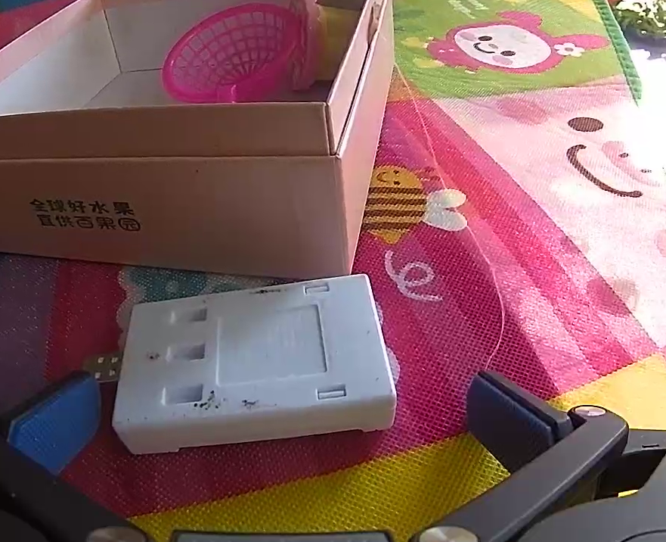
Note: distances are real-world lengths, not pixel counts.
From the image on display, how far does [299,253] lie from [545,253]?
0.09 m

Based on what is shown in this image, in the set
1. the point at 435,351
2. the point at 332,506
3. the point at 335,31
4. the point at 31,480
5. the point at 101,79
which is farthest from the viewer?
the point at 101,79

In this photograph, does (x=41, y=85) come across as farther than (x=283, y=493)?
Yes

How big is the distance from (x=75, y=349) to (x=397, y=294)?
0.375 ft

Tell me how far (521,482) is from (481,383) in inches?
1.95

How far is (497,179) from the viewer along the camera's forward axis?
0.24m

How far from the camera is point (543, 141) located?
271 millimetres

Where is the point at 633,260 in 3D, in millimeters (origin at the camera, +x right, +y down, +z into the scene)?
(118, -3, 199)

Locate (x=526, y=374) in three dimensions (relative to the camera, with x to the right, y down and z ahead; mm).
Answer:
(59, 32, 163)

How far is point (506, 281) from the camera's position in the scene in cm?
19.3

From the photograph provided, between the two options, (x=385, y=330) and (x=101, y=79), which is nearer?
(x=385, y=330)

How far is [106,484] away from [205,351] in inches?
1.93

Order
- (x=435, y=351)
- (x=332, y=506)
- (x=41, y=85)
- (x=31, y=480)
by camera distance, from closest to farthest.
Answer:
(x=31, y=480) → (x=332, y=506) → (x=435, y=351) → (x=41, y=85)

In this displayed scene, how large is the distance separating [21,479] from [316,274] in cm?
13.6

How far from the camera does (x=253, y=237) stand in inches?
7.38

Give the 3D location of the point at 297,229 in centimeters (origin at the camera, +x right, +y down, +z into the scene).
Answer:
(-1.1, -1.3, 18.2)

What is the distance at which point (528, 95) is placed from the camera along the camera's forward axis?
1.038ft

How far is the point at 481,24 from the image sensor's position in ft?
1.31

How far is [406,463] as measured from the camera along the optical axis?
14.5 centimetres

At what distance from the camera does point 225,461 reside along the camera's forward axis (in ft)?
0.49

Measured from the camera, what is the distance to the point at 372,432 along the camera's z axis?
0.15 metres

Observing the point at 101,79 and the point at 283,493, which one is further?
the point at 101,79

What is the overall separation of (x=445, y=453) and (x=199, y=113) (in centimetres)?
11.5
